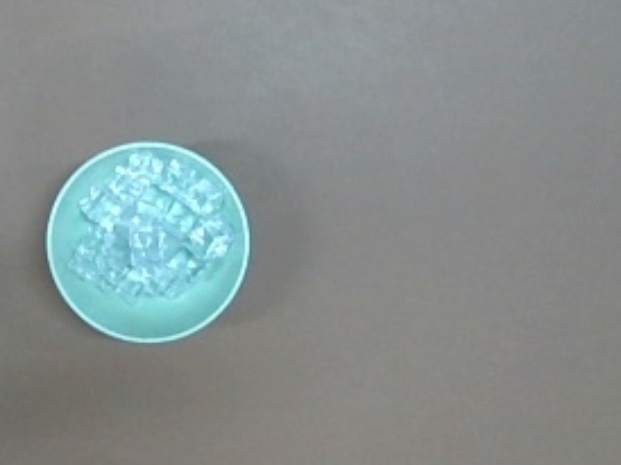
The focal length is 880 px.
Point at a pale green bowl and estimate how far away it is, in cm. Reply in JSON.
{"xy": [157, 318], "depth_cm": 60.9}
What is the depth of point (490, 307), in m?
0.647
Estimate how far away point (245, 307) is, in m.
0.644
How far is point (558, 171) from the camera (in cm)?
63.6
